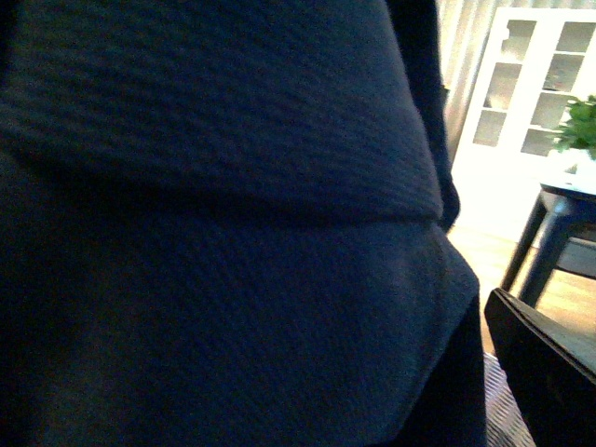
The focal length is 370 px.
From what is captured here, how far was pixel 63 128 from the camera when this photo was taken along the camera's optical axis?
2.02 inches

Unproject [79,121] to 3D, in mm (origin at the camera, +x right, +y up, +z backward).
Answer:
(-30, 15, -51)

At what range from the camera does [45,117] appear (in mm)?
52

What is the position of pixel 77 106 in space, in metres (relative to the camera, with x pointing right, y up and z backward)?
(-0.031, 0.017, -0.051)

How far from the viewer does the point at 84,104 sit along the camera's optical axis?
2.02 inches

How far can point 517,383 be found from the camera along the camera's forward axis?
84 millimetres

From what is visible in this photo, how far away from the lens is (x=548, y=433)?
75 millimetres

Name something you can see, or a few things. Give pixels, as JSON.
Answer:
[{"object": "clothes", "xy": [214, 241]}, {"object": "white cabinet", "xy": [531, 84]}, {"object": "dark table leg", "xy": [549, 247]}]

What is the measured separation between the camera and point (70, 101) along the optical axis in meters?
0.051

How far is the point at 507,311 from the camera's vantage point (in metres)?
0.089

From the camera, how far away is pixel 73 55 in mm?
50
